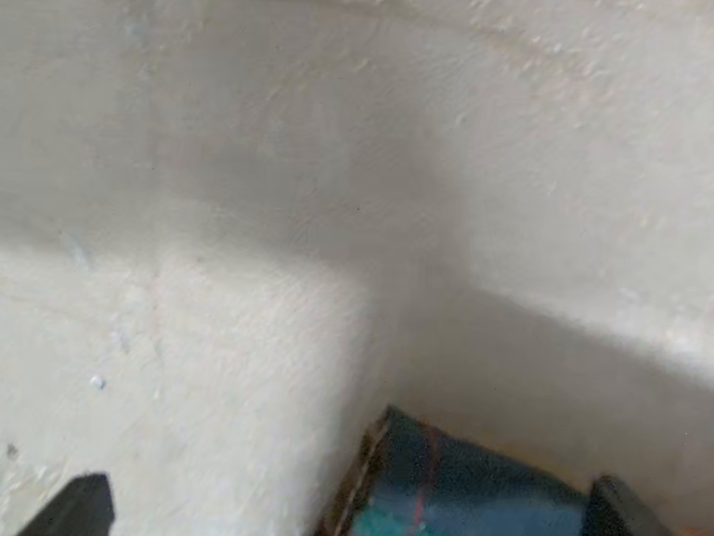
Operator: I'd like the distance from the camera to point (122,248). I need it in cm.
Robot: 13.3
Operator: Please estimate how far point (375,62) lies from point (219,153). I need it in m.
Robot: 0.037
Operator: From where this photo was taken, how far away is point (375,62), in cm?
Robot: 12.1
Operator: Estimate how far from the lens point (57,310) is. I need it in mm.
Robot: 137
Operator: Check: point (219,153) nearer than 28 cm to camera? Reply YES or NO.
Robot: YES
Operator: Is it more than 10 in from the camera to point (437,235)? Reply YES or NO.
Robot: NO
